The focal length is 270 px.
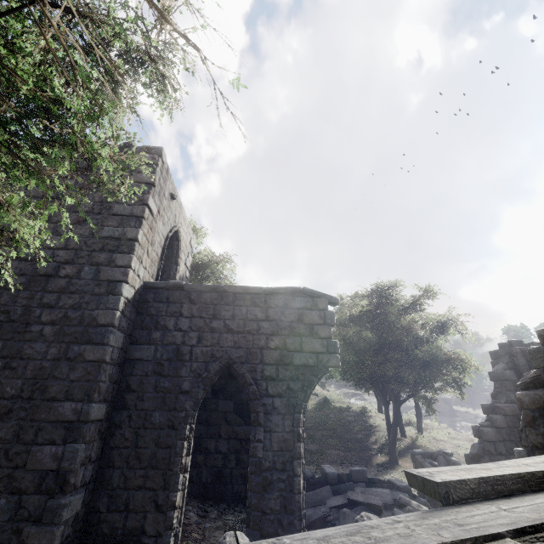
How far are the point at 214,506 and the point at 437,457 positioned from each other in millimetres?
8255

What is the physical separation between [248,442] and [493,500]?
887cm

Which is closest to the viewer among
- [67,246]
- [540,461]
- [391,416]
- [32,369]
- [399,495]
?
[540,461]

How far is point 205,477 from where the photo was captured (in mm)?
8852

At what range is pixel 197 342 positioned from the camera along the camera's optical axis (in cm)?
783

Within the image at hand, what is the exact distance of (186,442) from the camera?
681 cm

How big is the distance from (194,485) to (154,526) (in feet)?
9.44

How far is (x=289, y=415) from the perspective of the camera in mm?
7211

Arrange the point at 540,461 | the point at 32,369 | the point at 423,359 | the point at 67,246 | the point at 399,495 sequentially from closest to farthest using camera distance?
the point at 540,461, the point at 32,369, the point at 67,246, the point at 399,495, the point at 423,359

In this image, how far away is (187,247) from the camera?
13.3m

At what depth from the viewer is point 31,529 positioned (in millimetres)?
5074

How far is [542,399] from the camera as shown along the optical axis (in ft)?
20.2

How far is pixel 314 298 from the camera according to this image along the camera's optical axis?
8562mm

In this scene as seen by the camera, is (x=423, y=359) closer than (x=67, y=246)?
No

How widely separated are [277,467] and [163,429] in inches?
118

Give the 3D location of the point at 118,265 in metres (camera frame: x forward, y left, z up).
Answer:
(7.38, 4.16, 0.17)

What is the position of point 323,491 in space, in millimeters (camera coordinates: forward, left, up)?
(8484, -1604, -6854)

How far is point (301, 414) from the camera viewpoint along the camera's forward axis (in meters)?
7.20

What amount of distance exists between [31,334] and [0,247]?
2830 millimetres

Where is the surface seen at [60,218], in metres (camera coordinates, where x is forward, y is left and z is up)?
(7.93, 6.16, 1.57)

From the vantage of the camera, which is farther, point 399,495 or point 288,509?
point 399,495

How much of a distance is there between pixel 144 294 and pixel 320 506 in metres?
8.21

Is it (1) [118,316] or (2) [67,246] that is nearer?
(1) [118,316]
